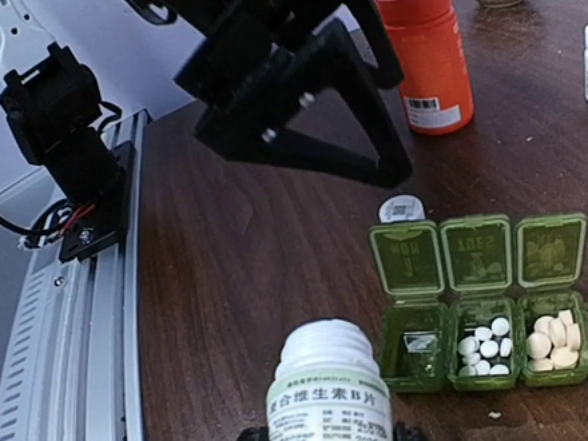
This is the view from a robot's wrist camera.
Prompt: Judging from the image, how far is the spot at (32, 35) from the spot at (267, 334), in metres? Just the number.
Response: 0.323

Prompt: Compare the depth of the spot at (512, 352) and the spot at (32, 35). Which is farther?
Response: spot at (32, 35)

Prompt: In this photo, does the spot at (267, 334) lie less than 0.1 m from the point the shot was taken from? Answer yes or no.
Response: no

